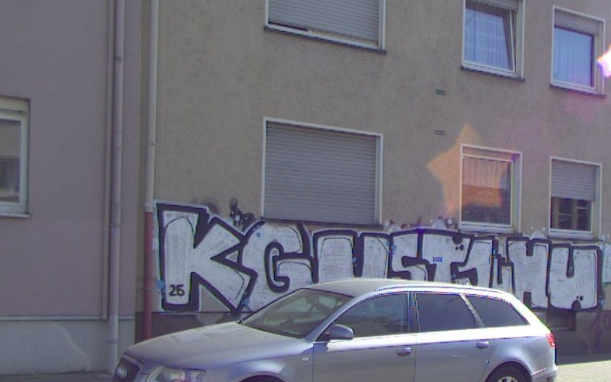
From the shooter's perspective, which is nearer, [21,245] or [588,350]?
[21,245]

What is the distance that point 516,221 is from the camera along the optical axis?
44.4ft

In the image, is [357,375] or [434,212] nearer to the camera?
[357,375]

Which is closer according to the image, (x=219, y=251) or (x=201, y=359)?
(x=201, y=359)

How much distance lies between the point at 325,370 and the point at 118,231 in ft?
15.2

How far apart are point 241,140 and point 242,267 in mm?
1809

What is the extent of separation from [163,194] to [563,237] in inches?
305

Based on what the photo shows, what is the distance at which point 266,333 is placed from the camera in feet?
22.0

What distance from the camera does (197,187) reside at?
10.9 meters

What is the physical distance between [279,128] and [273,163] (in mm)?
532

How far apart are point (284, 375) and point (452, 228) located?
6968 millimetres

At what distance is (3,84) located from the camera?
32.4 ft

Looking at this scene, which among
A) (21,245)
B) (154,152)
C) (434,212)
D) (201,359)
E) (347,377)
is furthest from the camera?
(434,212)

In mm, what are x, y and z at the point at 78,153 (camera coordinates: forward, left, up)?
(10128, 2955, 453)

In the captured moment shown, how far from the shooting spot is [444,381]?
736 cm

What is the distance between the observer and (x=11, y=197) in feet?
32.6

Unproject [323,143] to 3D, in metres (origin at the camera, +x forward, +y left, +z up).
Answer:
(11.98, -0.30, 0.71)

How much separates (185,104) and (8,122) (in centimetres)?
231

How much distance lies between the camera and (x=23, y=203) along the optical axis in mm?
9804

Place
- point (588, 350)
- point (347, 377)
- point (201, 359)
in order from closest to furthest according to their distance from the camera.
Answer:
point (201, 359) → point (347, 377) → point (588, 350)

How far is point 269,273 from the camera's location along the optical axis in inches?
443

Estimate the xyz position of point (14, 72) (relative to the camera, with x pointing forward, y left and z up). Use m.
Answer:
(9.92, 3.64, 1.40)

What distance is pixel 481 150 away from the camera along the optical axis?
44.1 ft
